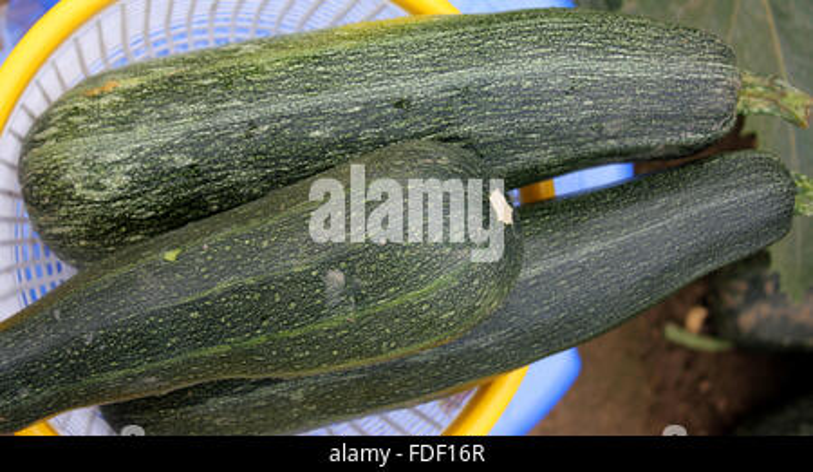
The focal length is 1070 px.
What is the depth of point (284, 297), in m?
0.40
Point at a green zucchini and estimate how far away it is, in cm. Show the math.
Position in the image: (367, 107)
Endpoints: (20, 167), (730, 58)
Span in the image = sqrt((730 - 20)**2 + (167 - 58)**2) = 718 px
True span ~ 29.0 cm
Depth = focal length * true span / span in the image = 1070 * 29.0 / 718 = 43.2 cm
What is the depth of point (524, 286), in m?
0.45
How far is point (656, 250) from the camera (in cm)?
45.6
